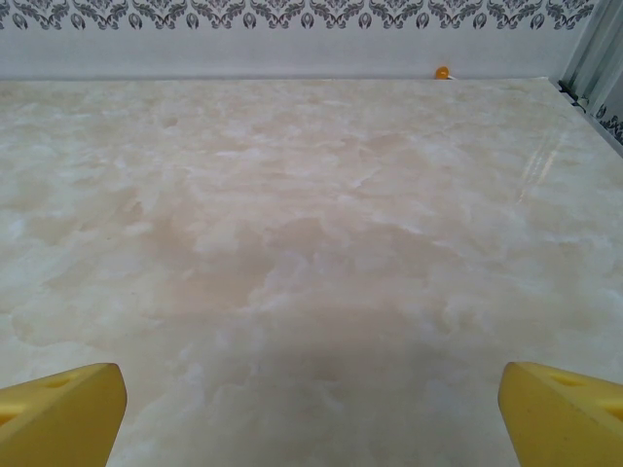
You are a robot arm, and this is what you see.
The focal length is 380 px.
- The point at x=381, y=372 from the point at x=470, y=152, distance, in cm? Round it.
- ~20 cm
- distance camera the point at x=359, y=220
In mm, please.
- 251 mm, roughly.
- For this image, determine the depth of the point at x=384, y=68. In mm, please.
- It's about 428 mm away.
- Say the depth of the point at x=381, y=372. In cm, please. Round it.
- It's 18 cm away.
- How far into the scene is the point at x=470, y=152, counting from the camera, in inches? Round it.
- 12 in or so.
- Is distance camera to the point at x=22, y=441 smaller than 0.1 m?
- yep
